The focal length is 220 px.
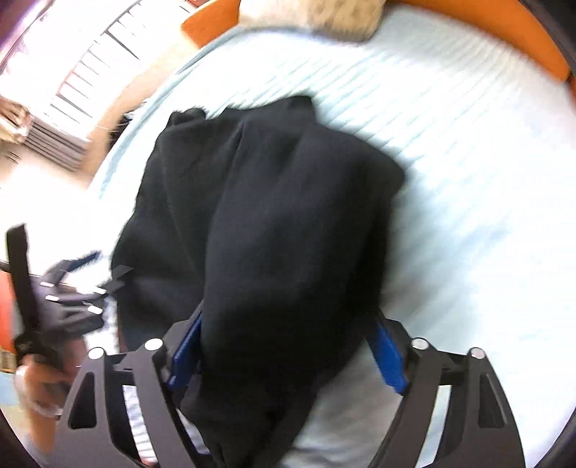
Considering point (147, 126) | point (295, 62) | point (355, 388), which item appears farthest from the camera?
point (147, 126)

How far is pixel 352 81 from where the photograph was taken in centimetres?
21.0

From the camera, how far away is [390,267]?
14.5 centimetres

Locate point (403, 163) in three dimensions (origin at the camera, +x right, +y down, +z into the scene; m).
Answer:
(0.101, -0.067, 0.160)

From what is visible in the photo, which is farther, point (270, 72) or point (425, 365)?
point (270, 72)

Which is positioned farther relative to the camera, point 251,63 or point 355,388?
point 251,63

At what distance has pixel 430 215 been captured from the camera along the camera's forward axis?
142 millimetres

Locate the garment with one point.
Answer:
[288,215]

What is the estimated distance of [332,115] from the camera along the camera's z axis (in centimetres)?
20.4

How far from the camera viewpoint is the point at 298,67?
0.854ft

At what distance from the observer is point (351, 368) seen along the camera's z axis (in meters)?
0.13

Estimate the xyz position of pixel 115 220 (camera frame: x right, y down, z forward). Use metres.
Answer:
(-0.334, -0.042, 0.339)

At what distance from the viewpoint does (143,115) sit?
0.46 metres

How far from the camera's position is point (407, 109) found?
0.17 metres

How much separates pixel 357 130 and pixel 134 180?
40.4 cm

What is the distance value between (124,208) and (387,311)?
0.44 meters

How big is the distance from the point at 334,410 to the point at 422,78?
1.172 ft
